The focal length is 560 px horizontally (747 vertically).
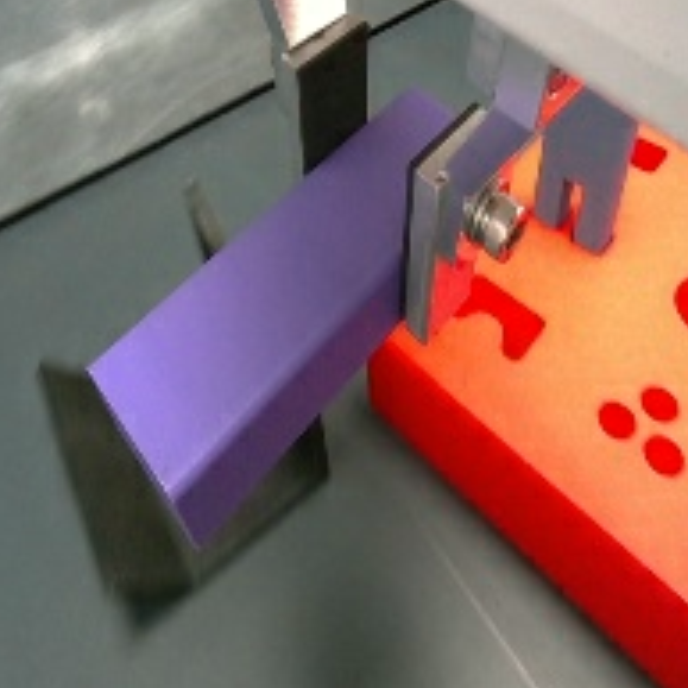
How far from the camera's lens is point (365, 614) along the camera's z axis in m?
0.25

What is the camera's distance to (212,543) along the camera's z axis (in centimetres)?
26.5

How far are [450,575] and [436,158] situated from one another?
17.2 centimetres

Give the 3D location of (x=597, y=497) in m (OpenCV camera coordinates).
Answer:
(0.098, 0.045, 0.212)

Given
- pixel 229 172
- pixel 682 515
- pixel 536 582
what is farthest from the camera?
pixel 229 172

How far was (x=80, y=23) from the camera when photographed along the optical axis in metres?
0.45

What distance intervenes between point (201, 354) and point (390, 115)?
8.0cm

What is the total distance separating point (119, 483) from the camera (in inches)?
10.63

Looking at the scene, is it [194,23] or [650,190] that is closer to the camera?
[650,190]

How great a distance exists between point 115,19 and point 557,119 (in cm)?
36.4

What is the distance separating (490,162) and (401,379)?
6.04 inches

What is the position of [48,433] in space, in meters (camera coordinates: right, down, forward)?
(-0.170, 0.039, 0.320)

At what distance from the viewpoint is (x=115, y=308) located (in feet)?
1.21

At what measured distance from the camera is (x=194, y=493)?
0.12 m

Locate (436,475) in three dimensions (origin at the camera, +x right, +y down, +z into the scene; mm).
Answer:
(47, 50, 282)

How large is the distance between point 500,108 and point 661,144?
10.18 inches

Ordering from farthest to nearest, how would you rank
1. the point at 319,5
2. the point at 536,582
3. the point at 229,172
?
the point at 229,172 > the point at 536,582 > the point at 319,5

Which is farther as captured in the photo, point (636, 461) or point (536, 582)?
point (536, 582)

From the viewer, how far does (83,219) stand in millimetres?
423

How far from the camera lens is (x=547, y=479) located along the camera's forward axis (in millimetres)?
219

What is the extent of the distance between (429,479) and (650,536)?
10.6 centimetres

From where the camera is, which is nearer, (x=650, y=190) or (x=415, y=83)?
(x=650, y=190)

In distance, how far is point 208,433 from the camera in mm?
122
